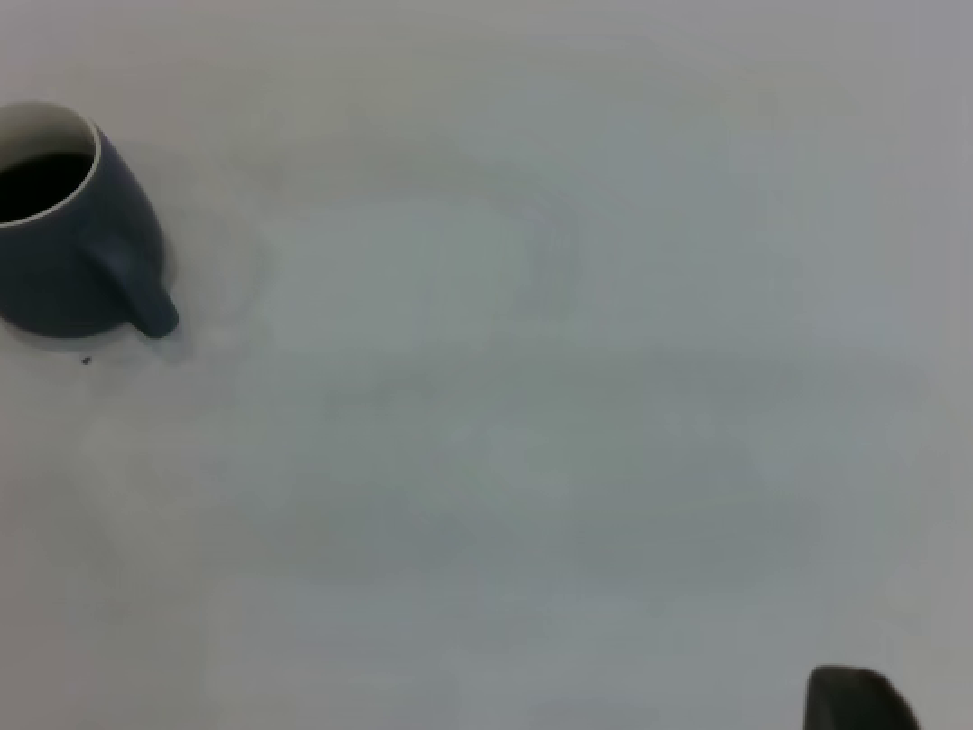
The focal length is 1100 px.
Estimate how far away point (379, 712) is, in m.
0.47
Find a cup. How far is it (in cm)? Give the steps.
Position in the image: (55, 235)
Edges: (64, 107), (64, 336)
Apparent size = 336 - 107 = 229 px
True size ~ 10.9 cm
Depth = focal length * true size / apparent size = 1100 * 10.9 / 229 = 52.4 cm
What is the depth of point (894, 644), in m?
0.49
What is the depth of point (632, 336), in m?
0.57
